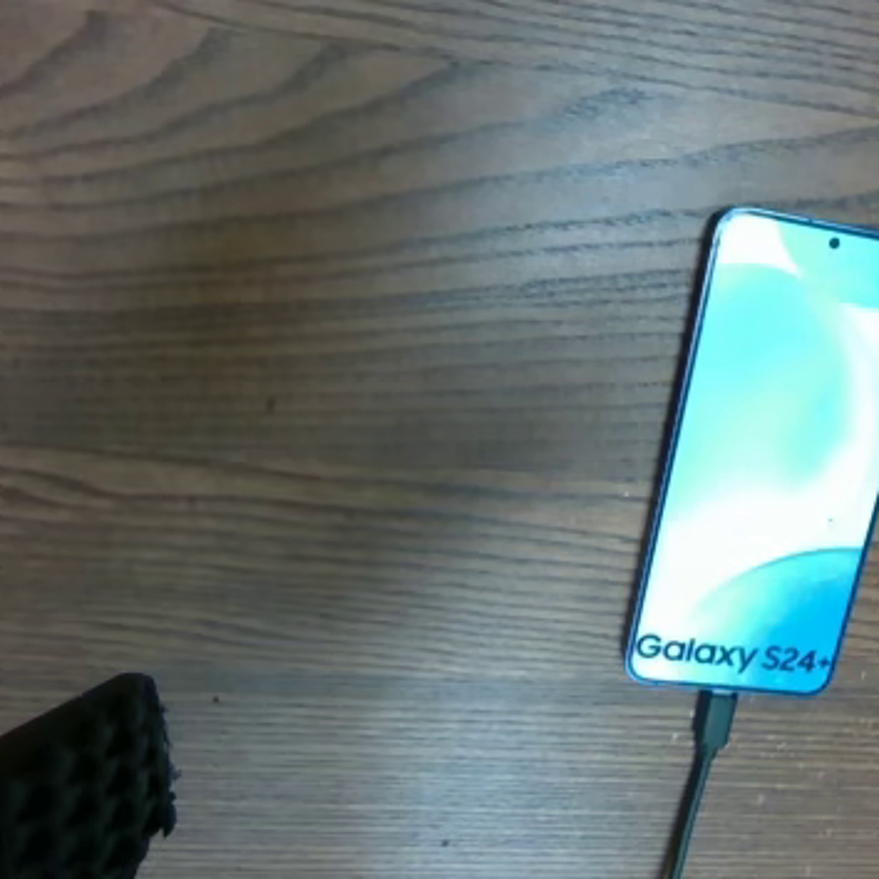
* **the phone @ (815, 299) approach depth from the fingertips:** 17.0 centimeters
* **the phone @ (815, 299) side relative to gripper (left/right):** Right
